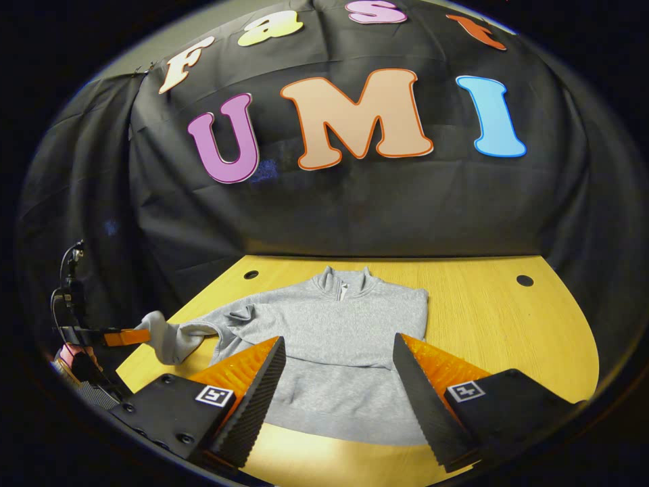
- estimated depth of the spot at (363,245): 26 in.
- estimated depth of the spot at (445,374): 3 in.
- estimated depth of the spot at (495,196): 19 in.
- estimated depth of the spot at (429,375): 3 in.
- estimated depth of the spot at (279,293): 23 in.
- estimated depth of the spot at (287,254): 32 in.
